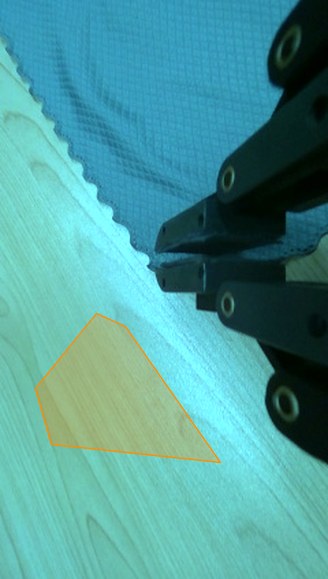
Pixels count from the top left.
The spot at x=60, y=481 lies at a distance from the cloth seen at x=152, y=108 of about 6 in.
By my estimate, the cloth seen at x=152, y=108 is 4 in from the camera.
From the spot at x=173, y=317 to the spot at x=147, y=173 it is 2 in.
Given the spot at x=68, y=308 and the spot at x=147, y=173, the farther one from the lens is the spot at x=68, y=308.
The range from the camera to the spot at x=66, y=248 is 5 in.
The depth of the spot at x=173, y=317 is 5 in.
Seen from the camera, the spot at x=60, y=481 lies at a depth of 5 in.
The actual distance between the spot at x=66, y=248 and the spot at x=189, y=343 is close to 3 in.
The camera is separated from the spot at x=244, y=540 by 4 in.
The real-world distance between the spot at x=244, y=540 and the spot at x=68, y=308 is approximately 4 in.
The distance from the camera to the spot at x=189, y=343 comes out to 4 in.
